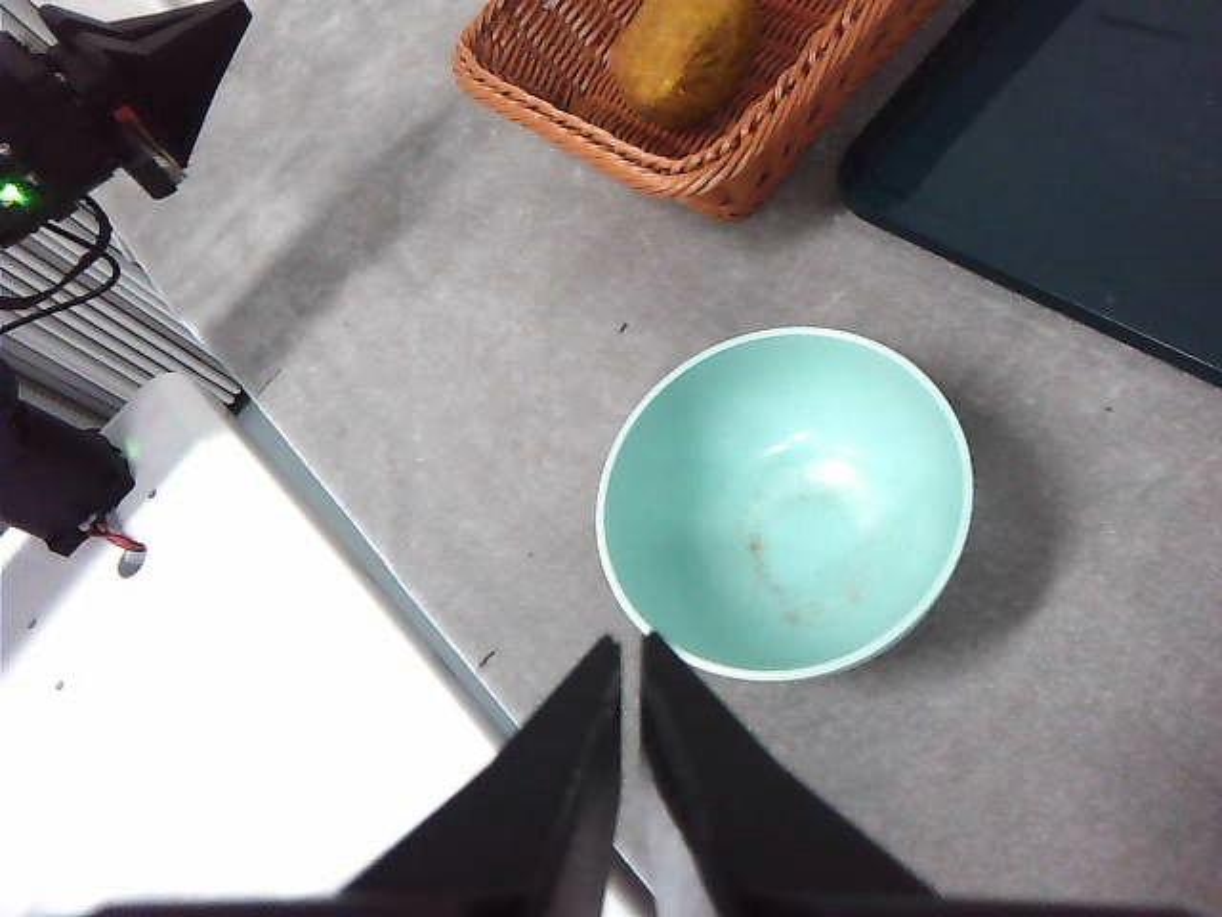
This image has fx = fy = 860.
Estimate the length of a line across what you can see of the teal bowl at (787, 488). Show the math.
Physical size ≈ 11.9 cm
Edges: (598, 504), (970, 504)
Size in the image = 970 - 598 = 372 px
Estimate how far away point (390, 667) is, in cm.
36.6
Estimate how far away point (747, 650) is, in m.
0.285
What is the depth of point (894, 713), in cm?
28.4
